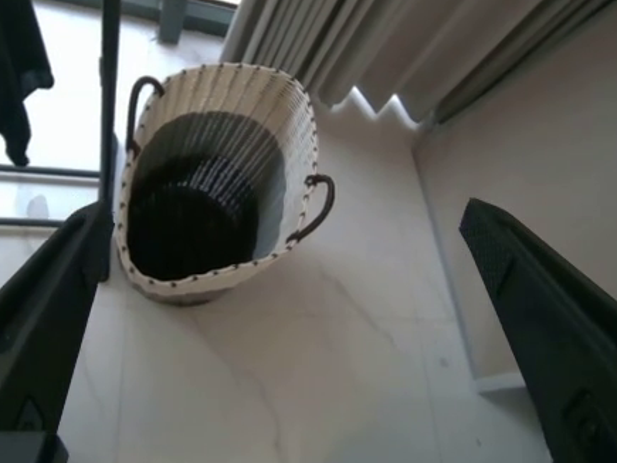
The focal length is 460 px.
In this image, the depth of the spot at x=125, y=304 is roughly 4ft.
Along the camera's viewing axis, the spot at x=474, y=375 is 5ft out.
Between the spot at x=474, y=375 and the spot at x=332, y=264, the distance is 2ft.
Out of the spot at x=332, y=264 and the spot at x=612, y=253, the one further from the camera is the spot at x=332, y=264.
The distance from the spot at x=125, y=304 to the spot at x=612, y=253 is 4ft.
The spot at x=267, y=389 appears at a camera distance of 4ft.
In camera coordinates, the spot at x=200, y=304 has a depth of 4ft.
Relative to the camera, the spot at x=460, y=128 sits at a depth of 6ft.
